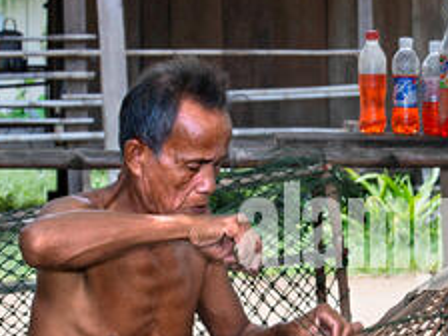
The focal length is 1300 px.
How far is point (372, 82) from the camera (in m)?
4.582
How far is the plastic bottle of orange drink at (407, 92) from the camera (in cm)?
440.2
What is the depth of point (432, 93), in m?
4.492
